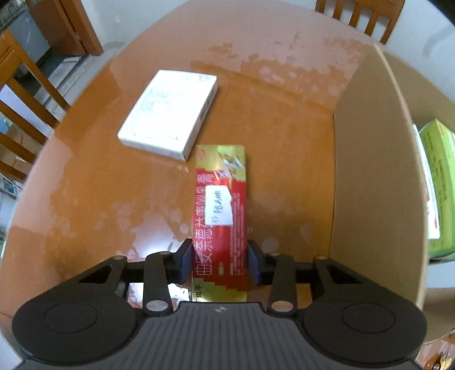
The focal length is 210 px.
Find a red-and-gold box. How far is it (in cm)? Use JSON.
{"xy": [221, 211], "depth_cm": 13.6}
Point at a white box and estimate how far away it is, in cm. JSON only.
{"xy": [169, 112], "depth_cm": 18.8}
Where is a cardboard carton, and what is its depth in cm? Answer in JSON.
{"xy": [375, 171], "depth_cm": 11.9}
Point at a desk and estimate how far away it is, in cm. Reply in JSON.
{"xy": [85, 184], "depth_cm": 18.7}
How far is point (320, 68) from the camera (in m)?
0.235
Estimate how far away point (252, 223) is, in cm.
17.3
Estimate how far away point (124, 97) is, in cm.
21.9
